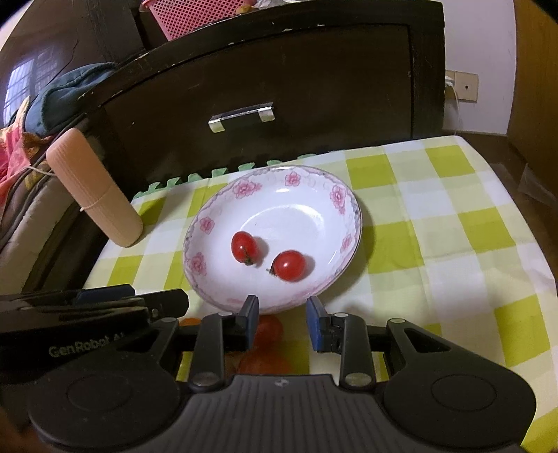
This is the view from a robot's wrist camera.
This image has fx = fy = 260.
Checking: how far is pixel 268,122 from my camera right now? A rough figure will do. Approximately 0.32 m.
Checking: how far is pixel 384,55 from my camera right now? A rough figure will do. Approximately 0.23 m.
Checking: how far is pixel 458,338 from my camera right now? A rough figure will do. Approximately 0.16 m.
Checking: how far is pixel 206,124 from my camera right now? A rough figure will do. Approximately 0.33 m.
